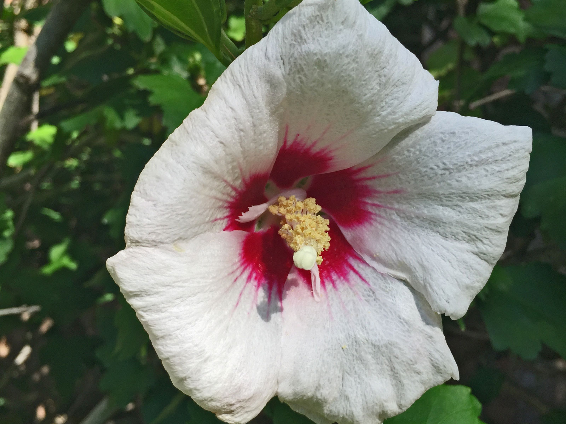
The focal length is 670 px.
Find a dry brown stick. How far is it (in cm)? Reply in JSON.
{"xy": [491, 98], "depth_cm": 23.4}
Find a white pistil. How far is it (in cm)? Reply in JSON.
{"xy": [304, 234], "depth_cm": 16.8}
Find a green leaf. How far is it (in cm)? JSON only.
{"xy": [170, 96], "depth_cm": 20.1}
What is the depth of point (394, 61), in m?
0.146
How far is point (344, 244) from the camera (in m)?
0.177
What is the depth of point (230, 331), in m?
0.151
